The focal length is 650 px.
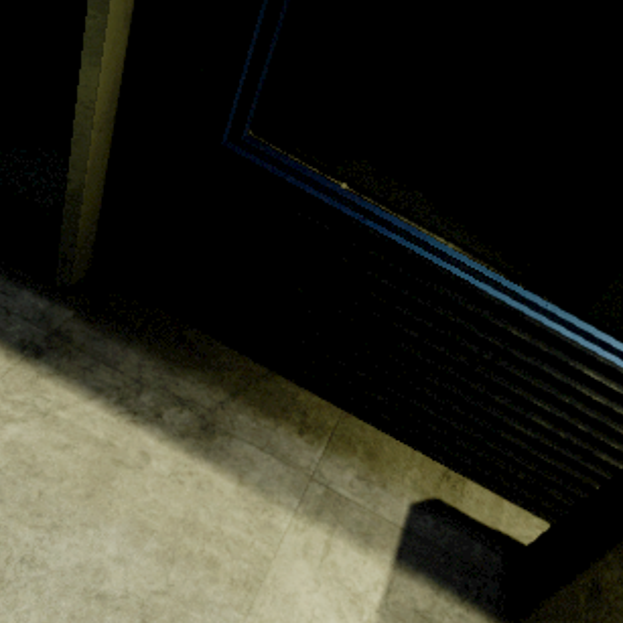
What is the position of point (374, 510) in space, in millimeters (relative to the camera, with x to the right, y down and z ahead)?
(278, 888, 2772)

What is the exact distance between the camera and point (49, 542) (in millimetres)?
2183

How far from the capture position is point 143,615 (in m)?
2.11

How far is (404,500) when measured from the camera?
9.43 ft

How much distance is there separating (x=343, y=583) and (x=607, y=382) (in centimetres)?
133

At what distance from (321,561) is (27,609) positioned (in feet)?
3.52

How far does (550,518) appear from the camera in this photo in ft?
10.1

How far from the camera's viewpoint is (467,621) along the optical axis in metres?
2.53

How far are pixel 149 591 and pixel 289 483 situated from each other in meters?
0.75

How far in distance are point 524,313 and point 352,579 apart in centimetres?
125

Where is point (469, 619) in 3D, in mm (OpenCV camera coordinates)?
(650, 1276, 2535)

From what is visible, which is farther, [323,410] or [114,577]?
[323,410]

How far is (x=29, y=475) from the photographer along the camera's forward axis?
2.34 metres

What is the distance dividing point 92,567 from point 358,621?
39.3 inches

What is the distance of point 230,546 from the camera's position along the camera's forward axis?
2405 mm

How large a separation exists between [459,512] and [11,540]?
1.89 m

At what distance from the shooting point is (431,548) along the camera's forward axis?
273 cm

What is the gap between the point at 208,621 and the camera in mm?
2167

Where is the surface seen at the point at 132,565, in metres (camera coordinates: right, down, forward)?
(-0.63, 0.91, 2.22)
